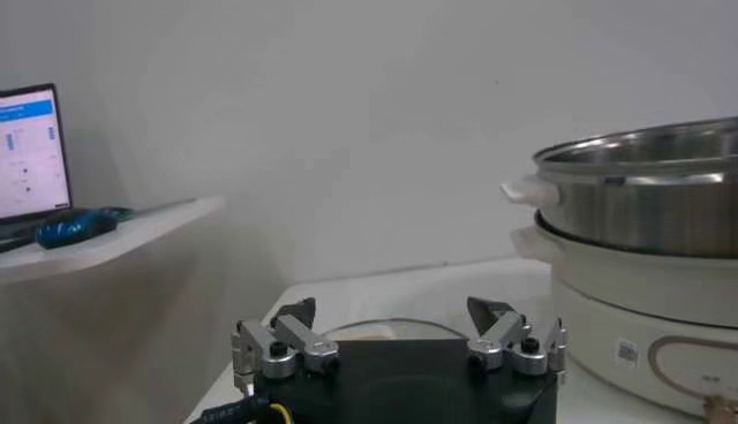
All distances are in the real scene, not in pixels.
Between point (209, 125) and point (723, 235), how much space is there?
767 mm

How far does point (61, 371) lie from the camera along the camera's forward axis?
0.93 meters

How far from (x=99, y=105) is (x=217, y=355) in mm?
588

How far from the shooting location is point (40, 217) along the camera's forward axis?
70.2cm

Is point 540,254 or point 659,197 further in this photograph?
point 540,254

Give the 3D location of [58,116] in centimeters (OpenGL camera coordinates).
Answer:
(-59.2, 19.3, -71.7)

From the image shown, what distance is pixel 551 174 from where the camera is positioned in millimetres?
368

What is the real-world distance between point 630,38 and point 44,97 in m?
1.05

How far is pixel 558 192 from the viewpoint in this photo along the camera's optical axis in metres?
0.37

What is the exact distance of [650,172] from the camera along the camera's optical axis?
0.919 ft

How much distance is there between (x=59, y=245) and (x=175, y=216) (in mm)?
147

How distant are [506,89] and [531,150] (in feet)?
0.38

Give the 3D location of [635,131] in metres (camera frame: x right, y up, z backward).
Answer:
(0.345, 0.112, -0.488)

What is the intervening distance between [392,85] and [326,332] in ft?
1.44

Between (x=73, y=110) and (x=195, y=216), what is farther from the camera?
(x=73, y=110)

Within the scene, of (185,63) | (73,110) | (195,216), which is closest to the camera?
(195,216)

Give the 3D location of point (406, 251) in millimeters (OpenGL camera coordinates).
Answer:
(74, -66, -757)

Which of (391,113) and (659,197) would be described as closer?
(659,197)

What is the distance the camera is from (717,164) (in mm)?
254

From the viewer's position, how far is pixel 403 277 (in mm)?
726

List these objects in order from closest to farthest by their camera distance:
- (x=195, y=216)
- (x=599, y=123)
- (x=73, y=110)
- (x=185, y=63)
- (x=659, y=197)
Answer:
(x=659, y=197) → (x=195, y=216) → (x=599, y=123) → (x=185, y=63) → (x=73, y=110)

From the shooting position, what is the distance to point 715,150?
0.45 m

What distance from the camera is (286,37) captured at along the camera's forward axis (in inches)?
27.23
